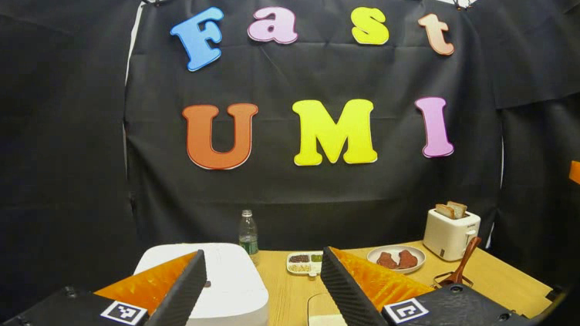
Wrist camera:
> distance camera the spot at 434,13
35.3 in.
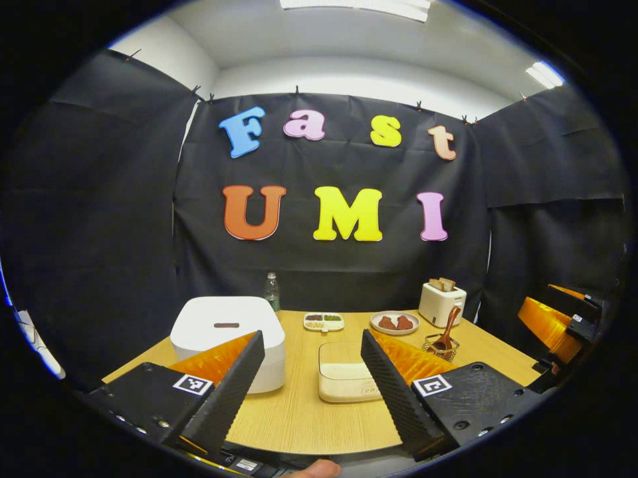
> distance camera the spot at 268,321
16.3 in.
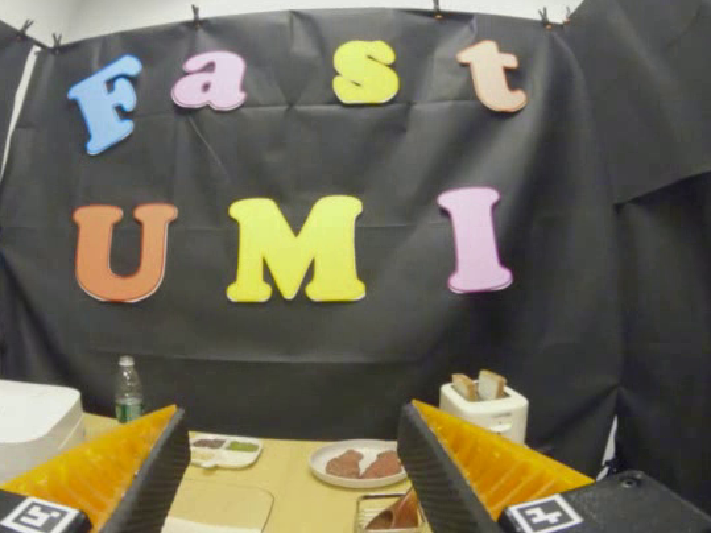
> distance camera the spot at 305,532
20.1 in.
